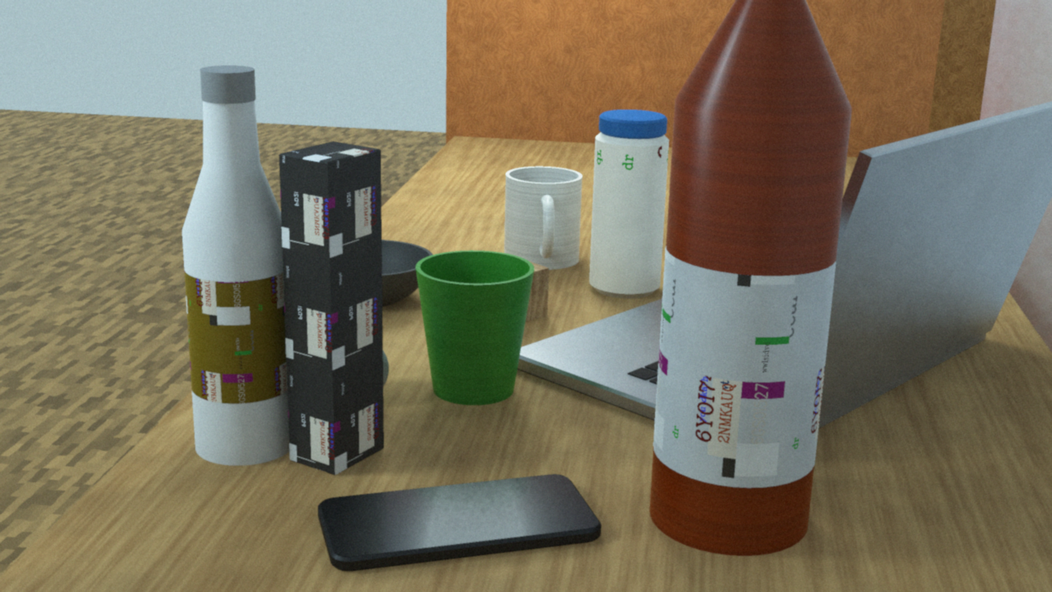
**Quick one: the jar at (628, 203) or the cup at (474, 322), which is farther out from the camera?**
The jar.

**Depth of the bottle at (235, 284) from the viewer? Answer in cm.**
~72.5 centimetres.

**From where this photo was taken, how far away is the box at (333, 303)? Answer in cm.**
~71.9 centimetres.

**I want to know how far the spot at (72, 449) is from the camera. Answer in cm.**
~243.3 centimetres.

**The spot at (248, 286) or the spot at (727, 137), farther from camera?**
The spot at (248, 286).

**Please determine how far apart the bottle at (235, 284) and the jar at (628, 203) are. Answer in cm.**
~41.6 centimetres.

